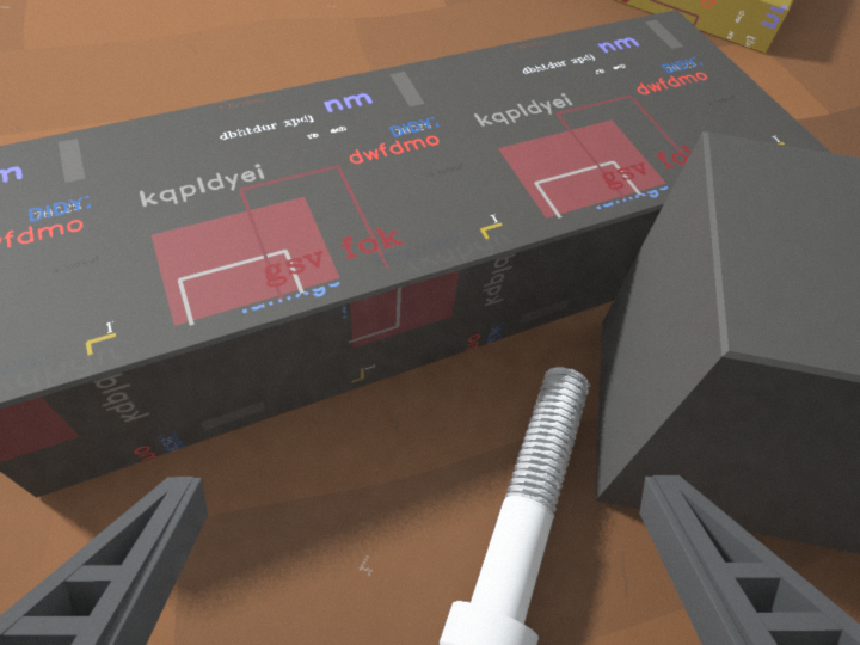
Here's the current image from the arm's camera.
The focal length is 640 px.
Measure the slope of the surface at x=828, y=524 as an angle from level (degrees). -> 90 deg
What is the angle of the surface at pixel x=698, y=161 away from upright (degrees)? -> 0 deg
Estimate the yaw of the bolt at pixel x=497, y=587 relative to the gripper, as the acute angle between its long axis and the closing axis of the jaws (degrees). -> 68 deg
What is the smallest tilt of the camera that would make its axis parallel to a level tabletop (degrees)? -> 56 deg
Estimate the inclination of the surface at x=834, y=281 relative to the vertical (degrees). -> 90 deg
